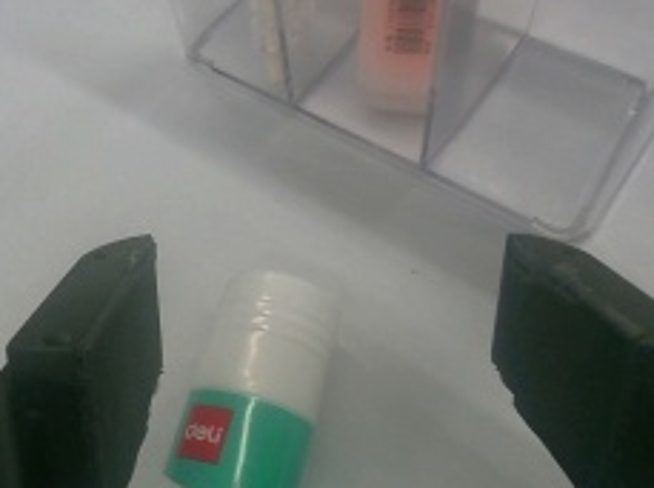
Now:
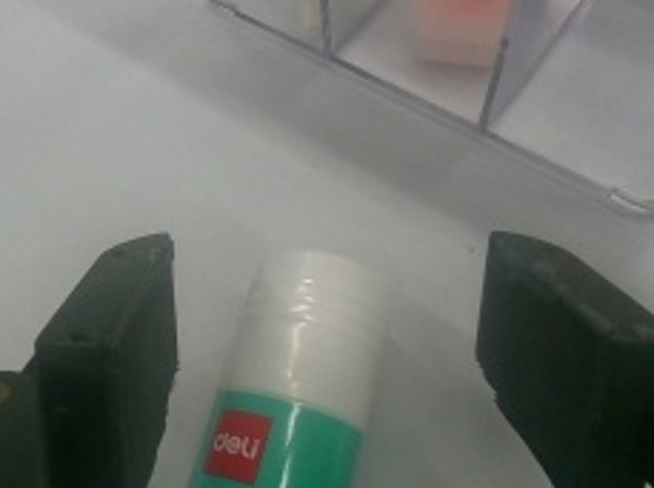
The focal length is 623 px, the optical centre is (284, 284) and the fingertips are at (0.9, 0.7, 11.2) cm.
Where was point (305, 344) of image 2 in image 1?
[262, 349]
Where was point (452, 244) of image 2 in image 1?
[397, 267]
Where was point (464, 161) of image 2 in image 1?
[408, 195]
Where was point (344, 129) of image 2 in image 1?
[305, 169]
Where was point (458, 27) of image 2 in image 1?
[397, 81]
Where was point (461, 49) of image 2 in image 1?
[401, 100]
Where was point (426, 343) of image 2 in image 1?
[374, 352]
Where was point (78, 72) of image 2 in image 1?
[74, 121]
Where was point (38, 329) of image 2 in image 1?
[12, 334]
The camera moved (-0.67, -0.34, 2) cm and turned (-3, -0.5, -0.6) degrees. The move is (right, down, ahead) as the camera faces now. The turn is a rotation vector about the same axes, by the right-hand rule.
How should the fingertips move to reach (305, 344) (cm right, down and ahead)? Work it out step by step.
In image 1: (262, 349)
Lens distortion: small
With the camera's turn undone = (262, 349) rotated by (3, 0.5, 0.6) degrees = (267, 316)
Parallax in x = 267 − 305 = -38 px
Pixels from centre = 267 − 284 = -17 px
Depth = (focal length × move right − pixels from centre × move ahead) / parallax = (623 × (-0.67) − (-17) × 2) / (-38) = (-417.41 − (-34)) / (-38) = -383.41 / (-38) = 10.1 cm
Right of the camera = (x − centre x) × depth / focal length = (305 − 284) × 10.1 / 623 = 0.3 cm
Down from the camera = (y − centre y) × depth / focal length = (344 − 284) × 10.1 / 623 = 1.0 cm
Offset = (right, down, depth) − fingertips = (0.3, 1.0, 10.1) − (0.9, 0.7, 11.2) = (-0.6, 0.3, -1.1) cm
Between the fingers? yes
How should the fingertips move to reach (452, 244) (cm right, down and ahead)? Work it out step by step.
In image 1: (397, 267)
Lens distortion: small
With the camera's turn undone = (397, 267) rotated by (3, 0.5, 0.6) degrees = (403, 235)
Parallax in x = 403 − 452 = -49 px
Pixels from centre = 403 − 284 = 119 px
Depth = (focal length × move right − pixels from centre × move ahead) / parallax = (623 × (-0.67) − 119 × 2) / (-49) = (-417.41 − 238) / (-49) = -655.41 / (-49) = 13.4 cm
Right of the camera = (x − centre x) × depth / focal length = (452 − 284) × 13.4 / 623 = 3.6 cm
Down from the camera = (y − centre y) × depth / focal length = (244 − 284) × 13.4 / 623 = -0.9 cm
Offset = (right, down, depth) − fingertips = (3.6, -0.9, 13.4) − (0.9, 0.7, 11.2) = (2.7, -1.6, 2.2) cm
Between the fingers? no
